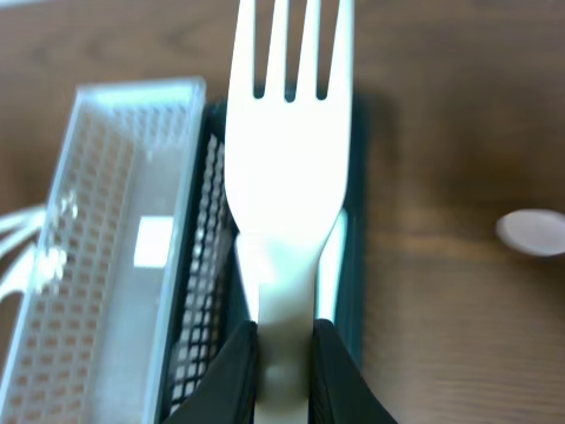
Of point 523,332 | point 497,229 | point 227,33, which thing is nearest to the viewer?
point 523,332

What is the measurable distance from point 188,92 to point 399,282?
0.23 metres

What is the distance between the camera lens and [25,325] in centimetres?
27.6

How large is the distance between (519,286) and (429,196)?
0.10 meters

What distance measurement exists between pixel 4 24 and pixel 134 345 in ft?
1.58

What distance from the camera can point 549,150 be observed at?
0.31 meters

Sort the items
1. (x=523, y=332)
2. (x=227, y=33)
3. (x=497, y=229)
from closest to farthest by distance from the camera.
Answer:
(x=523, y=332), (x=497, y=229), (x=227, y=33)

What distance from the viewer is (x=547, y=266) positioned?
287 mm

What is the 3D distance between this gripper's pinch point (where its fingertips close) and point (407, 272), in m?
0.24

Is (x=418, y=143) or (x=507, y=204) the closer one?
(x=507, y=204)

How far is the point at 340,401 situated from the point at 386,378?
0.26 metres

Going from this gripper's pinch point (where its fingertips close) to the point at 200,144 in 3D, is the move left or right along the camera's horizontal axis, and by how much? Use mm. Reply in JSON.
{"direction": "left", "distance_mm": 61}

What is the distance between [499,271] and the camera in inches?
11.57

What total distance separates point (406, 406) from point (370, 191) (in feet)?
0.56

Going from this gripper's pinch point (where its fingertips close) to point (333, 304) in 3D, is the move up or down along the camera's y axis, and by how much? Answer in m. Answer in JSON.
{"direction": "down", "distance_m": 0.039}

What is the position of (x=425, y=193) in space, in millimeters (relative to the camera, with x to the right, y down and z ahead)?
(121, -16, 323)

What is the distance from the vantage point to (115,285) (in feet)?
1.19

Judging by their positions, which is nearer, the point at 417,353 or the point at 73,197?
the point at 417,353

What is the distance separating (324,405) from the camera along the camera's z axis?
0.06 m

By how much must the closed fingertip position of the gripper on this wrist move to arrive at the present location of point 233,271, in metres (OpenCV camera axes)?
(-0.042, 0.017, 0.239)

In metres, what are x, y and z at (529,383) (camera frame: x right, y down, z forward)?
(0.176, 0.122, 0.270)

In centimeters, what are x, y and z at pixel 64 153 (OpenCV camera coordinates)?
(-17.9, -4.8, 31.1)

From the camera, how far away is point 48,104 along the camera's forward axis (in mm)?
453

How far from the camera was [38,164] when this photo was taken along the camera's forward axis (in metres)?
0.43

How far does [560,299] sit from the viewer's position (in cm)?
27.9

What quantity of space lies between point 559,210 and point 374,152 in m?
0.15
